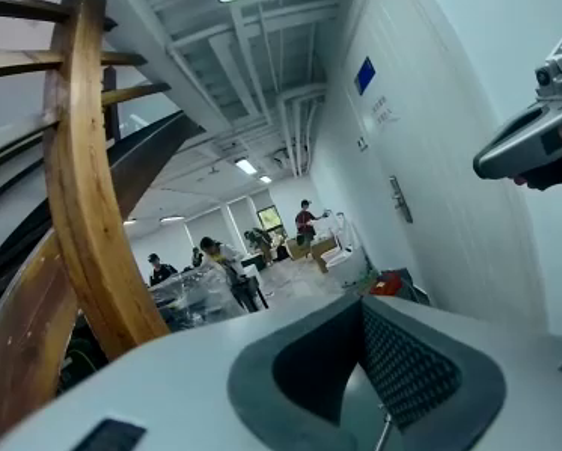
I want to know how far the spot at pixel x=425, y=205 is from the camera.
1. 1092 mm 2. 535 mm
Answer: 1
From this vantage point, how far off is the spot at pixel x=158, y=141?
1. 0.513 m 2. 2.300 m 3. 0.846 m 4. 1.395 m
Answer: 4
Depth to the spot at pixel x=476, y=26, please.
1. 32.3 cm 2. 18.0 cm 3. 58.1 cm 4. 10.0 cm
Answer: 1
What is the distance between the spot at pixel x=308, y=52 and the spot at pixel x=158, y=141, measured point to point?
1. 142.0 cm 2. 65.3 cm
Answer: 1
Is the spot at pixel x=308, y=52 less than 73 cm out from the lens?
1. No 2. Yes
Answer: 1
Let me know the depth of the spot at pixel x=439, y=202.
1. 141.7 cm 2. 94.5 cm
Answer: 2
